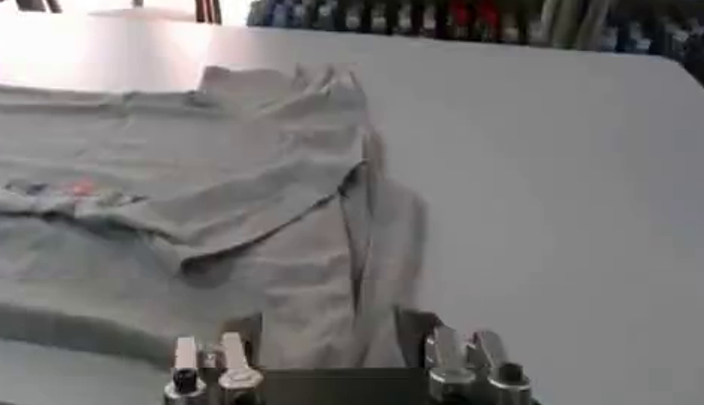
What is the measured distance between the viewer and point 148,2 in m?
2.071

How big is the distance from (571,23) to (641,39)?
0.215 m

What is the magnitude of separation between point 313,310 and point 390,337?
0.051 meters

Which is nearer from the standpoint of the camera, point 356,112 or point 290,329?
point 290,329

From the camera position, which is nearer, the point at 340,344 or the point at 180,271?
the point at 340,344

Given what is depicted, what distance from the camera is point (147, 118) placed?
49.8cm

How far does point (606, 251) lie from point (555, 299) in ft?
0.233

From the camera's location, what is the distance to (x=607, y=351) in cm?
30.3

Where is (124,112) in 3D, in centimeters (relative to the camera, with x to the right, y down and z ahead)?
(-23.7, -9.3, 50.4)

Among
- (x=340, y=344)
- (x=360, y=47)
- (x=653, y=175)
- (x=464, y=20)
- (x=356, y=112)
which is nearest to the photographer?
(x=340, y=344)

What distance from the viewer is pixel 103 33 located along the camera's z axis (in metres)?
0.686

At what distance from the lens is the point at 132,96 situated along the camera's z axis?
529 millimetres

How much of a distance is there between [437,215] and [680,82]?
1.405 feet

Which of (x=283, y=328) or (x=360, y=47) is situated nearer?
(x=283, y=328)

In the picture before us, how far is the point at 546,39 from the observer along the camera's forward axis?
138.3 centimetres

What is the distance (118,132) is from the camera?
18.63 inches

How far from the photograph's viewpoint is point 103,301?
0.311 metres

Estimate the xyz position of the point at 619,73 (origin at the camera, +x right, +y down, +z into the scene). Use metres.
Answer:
(0.329, -0.158, 0.637)

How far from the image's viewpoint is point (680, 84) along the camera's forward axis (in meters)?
0.620

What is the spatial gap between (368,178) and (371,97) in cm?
16.1

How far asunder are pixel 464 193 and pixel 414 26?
3.615ft

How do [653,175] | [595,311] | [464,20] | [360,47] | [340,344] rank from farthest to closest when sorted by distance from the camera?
[464,20] > [360,47] > [653,175] > [595,311] > [340,344]

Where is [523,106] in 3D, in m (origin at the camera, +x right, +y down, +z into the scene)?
(0.185, -0.103, 0.555)
